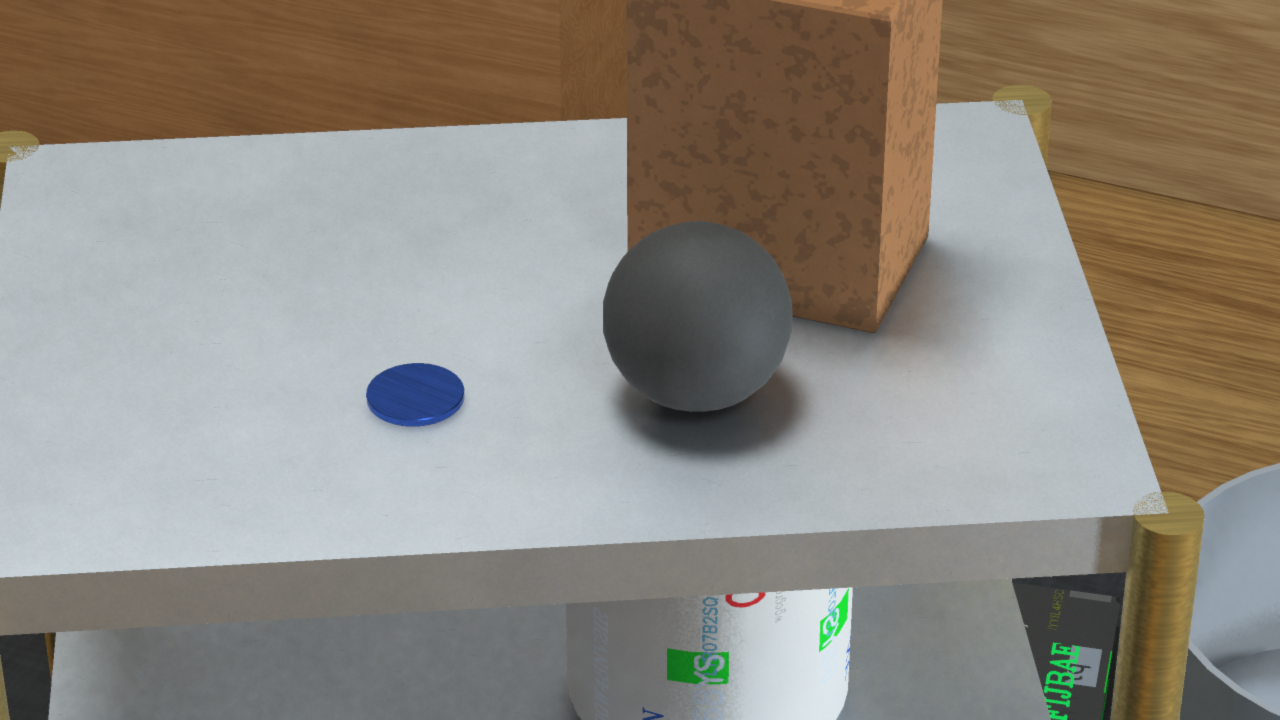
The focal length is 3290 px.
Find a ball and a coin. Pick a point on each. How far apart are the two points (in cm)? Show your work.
Ball: at (697, 316), depth ≈ 71.7 cm
Coin: at (415, 394), depth ≈ 74.8 cm
Difference across the image ≈ 6.6 cm
Depth difference = 74.8 − 71.7 = 3.1 cm
Total distance = √(difference across the image² + depth difference²) = √(6.6² + 3.1²) = 7.3 cm
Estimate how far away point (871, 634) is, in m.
0.890
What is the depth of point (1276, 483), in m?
1.268
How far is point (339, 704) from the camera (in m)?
0.867
